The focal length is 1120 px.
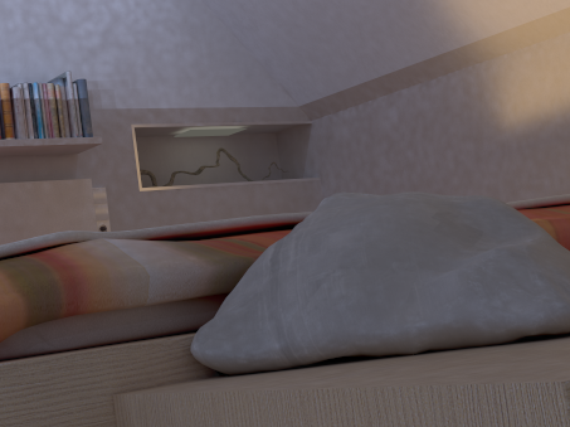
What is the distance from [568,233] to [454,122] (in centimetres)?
287

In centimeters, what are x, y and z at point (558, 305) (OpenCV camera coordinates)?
(29, 10, 121)

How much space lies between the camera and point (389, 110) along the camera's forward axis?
507 centimetres

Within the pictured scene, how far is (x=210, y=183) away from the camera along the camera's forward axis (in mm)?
5451

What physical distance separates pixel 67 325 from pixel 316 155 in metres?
4.14

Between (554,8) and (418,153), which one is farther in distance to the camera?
(418,153)

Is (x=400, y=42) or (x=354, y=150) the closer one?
(x=400, y=42)

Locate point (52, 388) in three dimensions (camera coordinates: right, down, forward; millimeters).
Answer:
(-259, 194, 1235)

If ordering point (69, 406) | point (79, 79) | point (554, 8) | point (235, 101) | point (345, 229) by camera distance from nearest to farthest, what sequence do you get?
1. point (69, 406)
2. point (345, 229)
3. point (554, 8)
4. point (79, 79)
5. point (235, 101)

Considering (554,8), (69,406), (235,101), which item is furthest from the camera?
(235,101)

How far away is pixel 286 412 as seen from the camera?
1020mm

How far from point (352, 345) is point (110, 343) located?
1.15 ft

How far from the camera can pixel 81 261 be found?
1405 millimetres

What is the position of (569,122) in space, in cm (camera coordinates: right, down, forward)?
(108, -35, 430)

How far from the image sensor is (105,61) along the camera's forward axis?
4.84m

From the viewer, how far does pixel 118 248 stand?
4.81 feet

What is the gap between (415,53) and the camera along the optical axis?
188 inches

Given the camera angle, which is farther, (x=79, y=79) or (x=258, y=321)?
(x=79, y=79)

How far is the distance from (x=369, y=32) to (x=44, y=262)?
3.59 metres

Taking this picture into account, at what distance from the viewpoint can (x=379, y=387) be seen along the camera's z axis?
920 millimetres

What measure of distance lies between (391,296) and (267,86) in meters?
4.14

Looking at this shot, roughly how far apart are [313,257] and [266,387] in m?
0.33

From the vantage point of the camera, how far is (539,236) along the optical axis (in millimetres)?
1450
